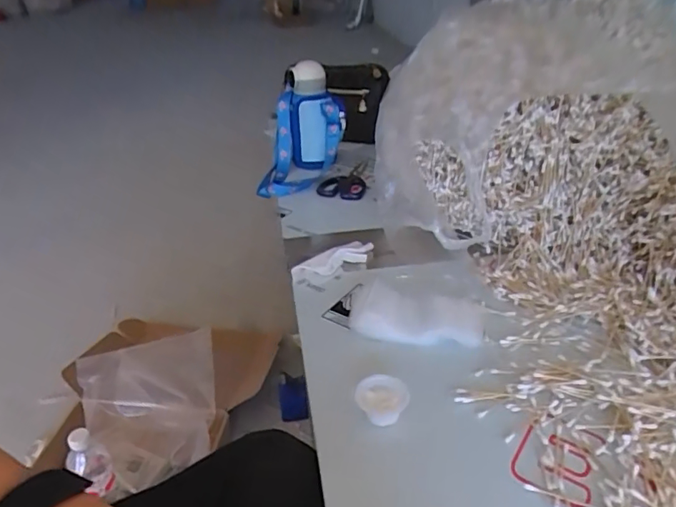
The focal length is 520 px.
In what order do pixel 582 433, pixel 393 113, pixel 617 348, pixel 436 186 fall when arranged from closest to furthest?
pixel 582 433
pixel 617 348
pixel 436 186
pixel 393 113

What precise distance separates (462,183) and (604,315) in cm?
25.6

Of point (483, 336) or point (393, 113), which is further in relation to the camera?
point (393, 113)

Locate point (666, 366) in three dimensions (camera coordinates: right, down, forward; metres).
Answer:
(0.360, 0.124, 0.569)

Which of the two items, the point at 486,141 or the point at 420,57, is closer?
the point at 486,141

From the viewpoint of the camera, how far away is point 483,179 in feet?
2.416

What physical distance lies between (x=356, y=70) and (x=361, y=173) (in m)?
0.253

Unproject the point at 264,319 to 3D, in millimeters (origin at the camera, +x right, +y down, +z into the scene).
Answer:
(-191, 171, 1343)

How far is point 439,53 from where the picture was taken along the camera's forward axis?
776 millimetres

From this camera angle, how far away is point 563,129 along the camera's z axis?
0.728 meters

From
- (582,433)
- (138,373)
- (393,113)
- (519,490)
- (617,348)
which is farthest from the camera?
(138,373)

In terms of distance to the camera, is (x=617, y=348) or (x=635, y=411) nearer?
(x=635, y=411)

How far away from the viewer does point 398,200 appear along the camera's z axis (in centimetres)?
76.9

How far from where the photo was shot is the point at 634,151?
2.358 feet

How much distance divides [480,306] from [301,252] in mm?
306

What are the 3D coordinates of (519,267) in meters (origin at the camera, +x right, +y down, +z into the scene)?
(0.258, 0.020, 0.740)

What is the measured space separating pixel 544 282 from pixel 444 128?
0.877ft

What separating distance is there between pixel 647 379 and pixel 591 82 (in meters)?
0.383

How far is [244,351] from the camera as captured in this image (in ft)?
4.397

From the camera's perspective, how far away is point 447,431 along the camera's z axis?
521 millimetres

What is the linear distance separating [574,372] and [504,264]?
22.6 centimetres

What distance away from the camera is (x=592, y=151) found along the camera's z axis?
71.4 cm

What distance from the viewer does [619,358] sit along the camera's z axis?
58.2 cm
